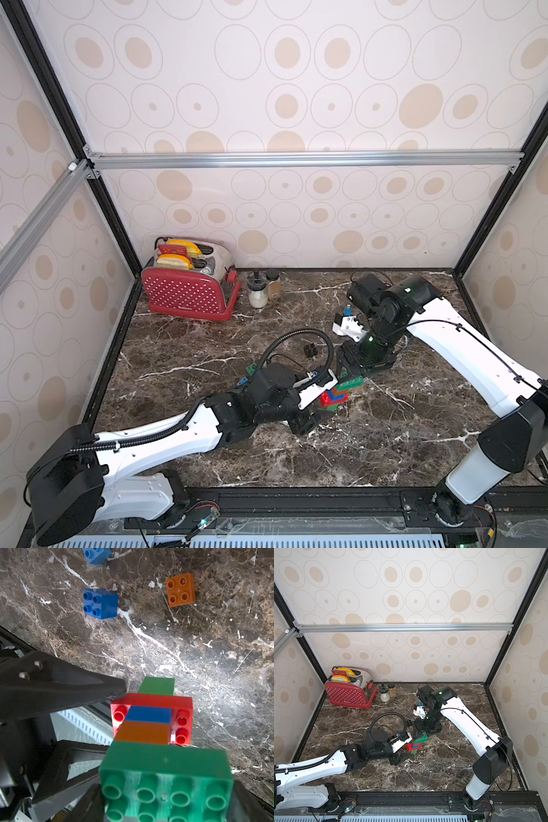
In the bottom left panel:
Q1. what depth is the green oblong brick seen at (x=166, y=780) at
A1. 8.3 centimetres

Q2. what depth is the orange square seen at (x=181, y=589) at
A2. 22.6 centimetres

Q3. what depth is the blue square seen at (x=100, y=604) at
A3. 27.2 centimetres

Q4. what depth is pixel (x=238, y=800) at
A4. 7.3 centimetres

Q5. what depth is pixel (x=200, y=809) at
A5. 8.4 centimetres

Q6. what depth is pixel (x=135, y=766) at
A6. 8.8 centimetres

